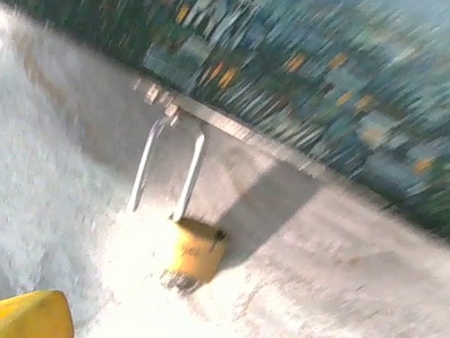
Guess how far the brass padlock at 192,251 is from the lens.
Approximately 20.9 centimetres.

